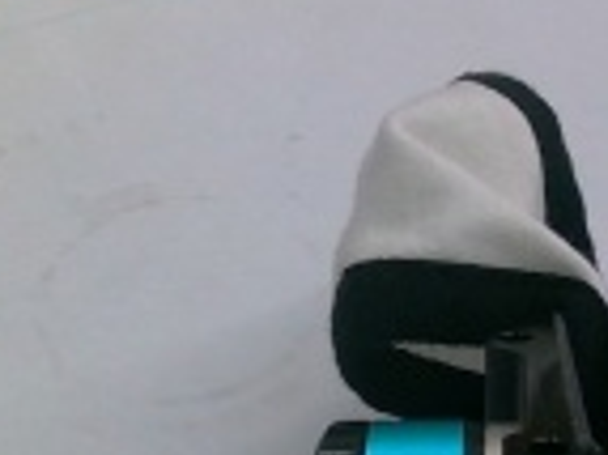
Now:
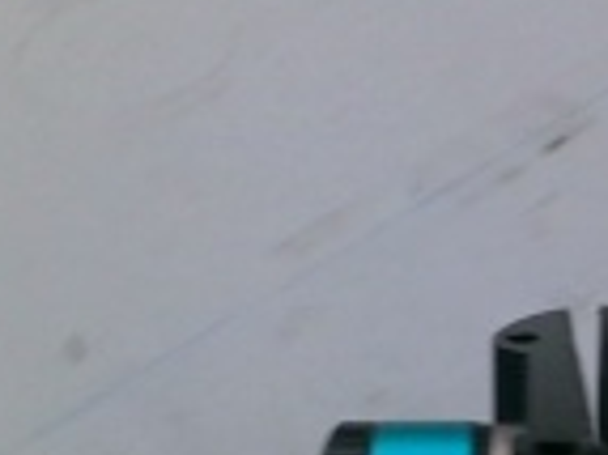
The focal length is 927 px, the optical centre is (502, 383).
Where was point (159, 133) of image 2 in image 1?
[221, 442]
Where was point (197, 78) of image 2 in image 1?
[272, 359]
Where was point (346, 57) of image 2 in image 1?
hidden
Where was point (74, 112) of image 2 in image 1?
[115, 389]
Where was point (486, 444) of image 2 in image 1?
on the gripper
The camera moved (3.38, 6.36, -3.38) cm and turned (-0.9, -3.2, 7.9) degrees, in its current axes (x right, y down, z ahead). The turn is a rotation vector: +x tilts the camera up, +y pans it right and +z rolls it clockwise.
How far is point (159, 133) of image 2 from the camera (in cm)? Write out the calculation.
Same point in image 1: (221, 442)
Lens distortion: small
Without the rotation = (221, 442) rotated by (0.9, 3.2, -7.9) degrees = (286, 461)
Parallax in y = 461 - 133 = 328 px
Pixels from centre = 461 - 383 = 78 px
Depth = (focal length · move down - pixels from centre · move ahead) / parallax = (927 · 6.36 - 78 · (-3.38)) / 328 = (5895.72 - (-263.64)) / 328 = 6159.36 / 328 = 18.8 cm
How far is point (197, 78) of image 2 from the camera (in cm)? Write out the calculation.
Same point in image 1: (272, 359)
Lens distortion: small
Without the rotation = (272, 359) rotated by (0.9, 3.2, -7.9) degrees = (324, 373)
Parallax in y = 373 - 78 = 295 px
Pixels from centre = 373 - 383 = -10 px
Depth = (focal length · move down - pixels from centre · move ahead) / parallax = (927 · 6.36 - (-10) · (-3.38)) / 295 = (5895.72 - 33.8) / 295 = 5861.92 / 295 = 19.9 cm
